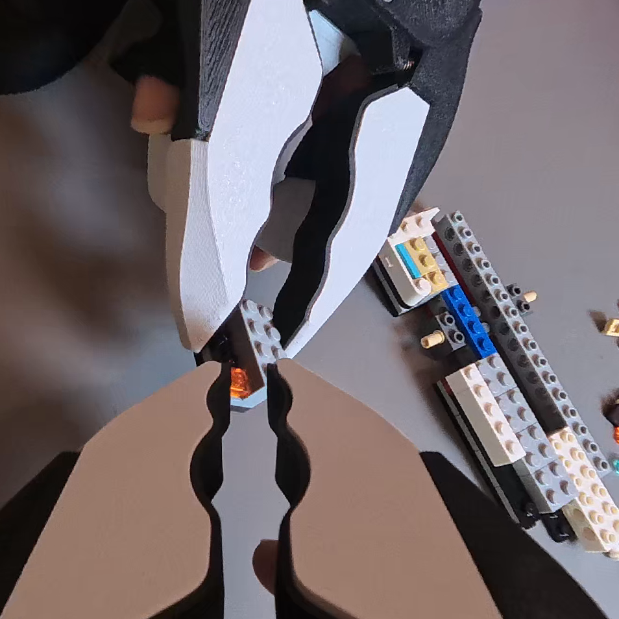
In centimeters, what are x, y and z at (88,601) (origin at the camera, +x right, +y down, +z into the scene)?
(-2.9, 3.8, 6.0)

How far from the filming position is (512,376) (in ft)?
0.788

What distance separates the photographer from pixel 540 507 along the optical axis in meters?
0.205

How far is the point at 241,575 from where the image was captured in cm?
16.5

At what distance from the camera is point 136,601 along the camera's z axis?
0.061 meters

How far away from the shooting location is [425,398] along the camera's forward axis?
0.222m

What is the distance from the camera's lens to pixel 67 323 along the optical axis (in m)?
0.183

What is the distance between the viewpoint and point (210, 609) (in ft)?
0.212

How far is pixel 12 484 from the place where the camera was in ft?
0.503

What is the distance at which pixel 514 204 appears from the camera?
289mm
